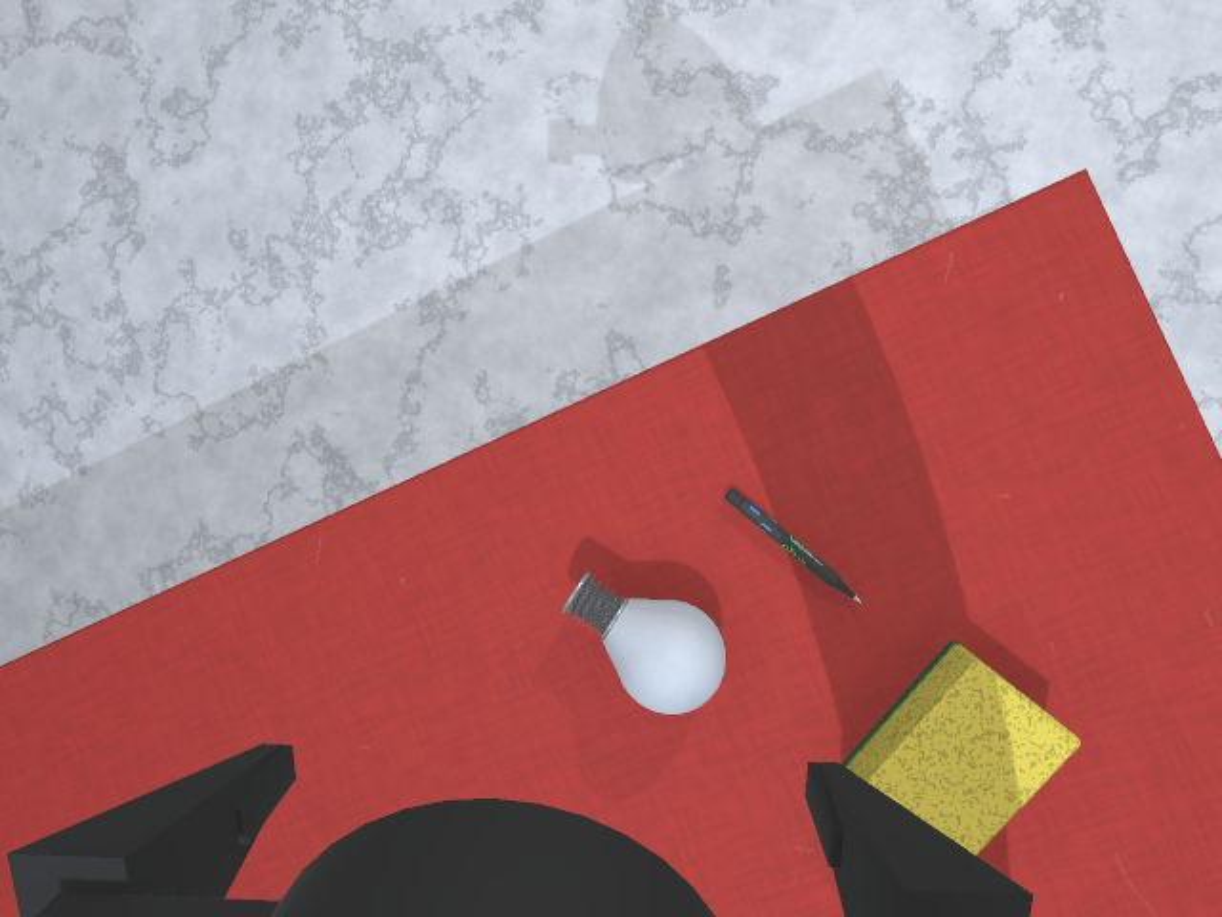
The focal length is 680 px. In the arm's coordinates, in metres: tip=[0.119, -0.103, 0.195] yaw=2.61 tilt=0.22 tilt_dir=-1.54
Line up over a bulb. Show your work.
Bulb: at (655, 646)
Where the gripper would land: (651, 566)
Error right in the image: about 0.008 m
Error up in the image: about -0.029 m
Image right, in the arm's axes = (cos(yaw), sin(yaw)) = (cos(2.61), sin(2.61)) = (-0.862, 0.507)
Image up, in the arm's axes = (-sin(yaw), cos(yaw)) = (-0.507, -0.862)
Move = error right * image right + error up * image up = 0.008 * (-0.862, 0.507) + (-0.029) * (-0.507, -0.862) = (0.008, 0.029) m
Goal = tip + move = (0.119, -0.103) + (0.008, 0.029) = (0.127, -0.074) m
Distance to move = sqrt(0.008^2 + 0.029^2) = 0.030 m
Lined up before moving (within 0.02 m)? 0.030 >= 0.02, so no
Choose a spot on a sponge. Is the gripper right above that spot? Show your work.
Sponge: at (963, 749)
Where the gripper would land: (651, 566)
Error right in the image: about 0.151 m
Error up in the image: about -0.074 m
Image right, in the arm's axes = (cos(yaw), sin(yaw)) = (cos(2.61), sin(2.61)) = (-0.862, 0.507)
Image up, in the arm's axes = (-sin(yaw), cos(yaw)) = (-0.507, -0.862)
Move = error right * image right + error up * image up = 0.151 * (-0.862, 0.507) + (-0.074) * (-0.507, -0.862) = (-0.093, 0.140) m
Goal = tip + move = (0.119, -0.103) + (-0.093, 0.140) = (0.026, 0.037) m
Distance to move = sqrt((-0.093)^2 + 0.140^2) = 0.168 m
Lined up (within 0.02 m)? 0.168 >= 0.02, so no
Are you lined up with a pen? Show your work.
Pen: at (789, 543)
Where the gripper would land: (651, 566)
Error right in the image: about 0.073 m
Error up in the image: about 0.016 m
Image right, in the arm's axes = (cos(yaw), sin(yaw)) = (cos(2.61), sin(2.61)) = (-0.862, 0.507)
Image up, in the arm's axes = (-sin(yaw), cos(yaw)) = (-0.507, -0.862)
Move = error right * image right + error up * image up = 0.073 * (-0.862, 0.507) + 0.016 * (-0.507, -0.862) = (-0.071, 0.023) m
Goal = tip + move = (0.119, -0.103) + (-0.071, 0.023) = (0.048, -0.080) m
Distance to move = sqrt((-0.071)^2 + 0.023^2) = 0.075 m
Lined up (within 0.02 m)? 0.075 >= 0.02, so no
